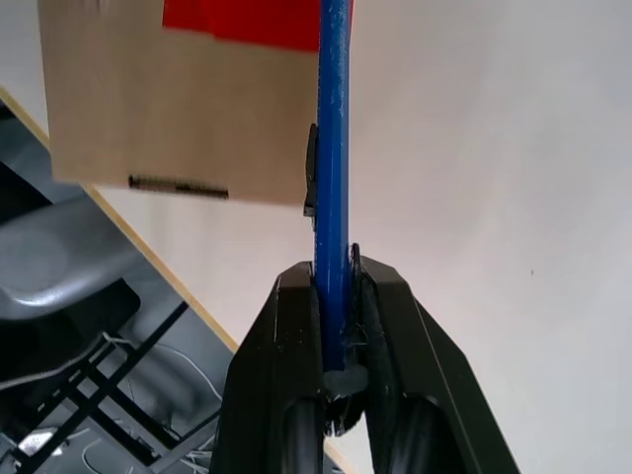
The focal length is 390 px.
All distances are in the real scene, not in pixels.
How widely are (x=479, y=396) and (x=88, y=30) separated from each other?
0.143 metres

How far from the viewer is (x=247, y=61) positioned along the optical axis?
121 millimetres

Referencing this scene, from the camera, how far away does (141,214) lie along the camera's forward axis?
20.1 centimetres

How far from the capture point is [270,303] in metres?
0.077

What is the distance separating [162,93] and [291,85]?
1.71 inches

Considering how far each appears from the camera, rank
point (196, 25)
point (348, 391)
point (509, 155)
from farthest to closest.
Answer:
point (509, 155), point (196, 25), point (348, 391)

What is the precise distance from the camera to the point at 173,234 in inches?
8.05

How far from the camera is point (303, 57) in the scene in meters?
0.119

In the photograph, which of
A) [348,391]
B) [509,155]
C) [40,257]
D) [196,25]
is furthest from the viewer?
[40,257]

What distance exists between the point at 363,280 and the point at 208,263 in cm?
14.3

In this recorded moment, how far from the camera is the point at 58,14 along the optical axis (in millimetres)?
117

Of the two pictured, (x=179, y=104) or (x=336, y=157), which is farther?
(x=179, y=104)

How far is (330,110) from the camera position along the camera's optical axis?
0.274 feet

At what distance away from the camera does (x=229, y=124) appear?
128mm

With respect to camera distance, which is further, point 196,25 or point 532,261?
point 532,261

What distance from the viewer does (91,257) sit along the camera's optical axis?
0.369 metres

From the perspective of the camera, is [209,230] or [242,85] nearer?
[242,85]

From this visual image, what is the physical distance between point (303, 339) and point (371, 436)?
0.023 metres

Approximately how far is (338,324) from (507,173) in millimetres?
147

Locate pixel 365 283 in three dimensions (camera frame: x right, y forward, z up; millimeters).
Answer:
(11, 80, -10)

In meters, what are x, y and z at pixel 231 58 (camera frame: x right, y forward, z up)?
(-0.025, 0.122, 0.056)

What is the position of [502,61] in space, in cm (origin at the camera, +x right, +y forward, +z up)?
(8.5, 17.0, 7.7)

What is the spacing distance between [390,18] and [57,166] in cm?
14.4
